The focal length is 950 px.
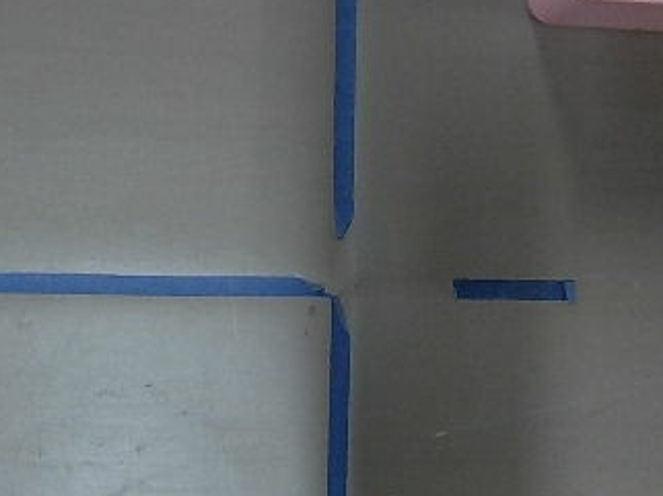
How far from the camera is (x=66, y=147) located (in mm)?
468

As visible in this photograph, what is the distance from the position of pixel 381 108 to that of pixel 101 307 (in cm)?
16.9

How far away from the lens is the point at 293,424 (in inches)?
18.81

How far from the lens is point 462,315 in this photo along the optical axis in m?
0.476

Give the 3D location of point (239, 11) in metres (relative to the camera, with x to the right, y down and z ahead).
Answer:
(-0.044, -0.112, 0.466)

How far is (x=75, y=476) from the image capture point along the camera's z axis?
18.77 inches

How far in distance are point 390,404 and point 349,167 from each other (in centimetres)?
12.0

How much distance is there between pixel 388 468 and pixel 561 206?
15.7 centimetres

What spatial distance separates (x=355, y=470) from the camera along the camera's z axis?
1.574ft

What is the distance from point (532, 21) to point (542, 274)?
0.401 ft

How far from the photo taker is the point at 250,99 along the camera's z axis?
1.536 feet

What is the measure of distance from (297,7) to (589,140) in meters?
0.156

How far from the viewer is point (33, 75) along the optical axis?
465 mm

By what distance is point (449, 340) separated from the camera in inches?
18.78

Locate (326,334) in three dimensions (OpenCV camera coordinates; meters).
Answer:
(-0.003, 0.043, 0.475)

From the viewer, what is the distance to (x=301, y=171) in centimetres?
47.1

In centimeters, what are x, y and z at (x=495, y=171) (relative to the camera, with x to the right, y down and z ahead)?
(8.0, -3.7, 47.3)

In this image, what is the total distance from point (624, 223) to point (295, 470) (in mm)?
206
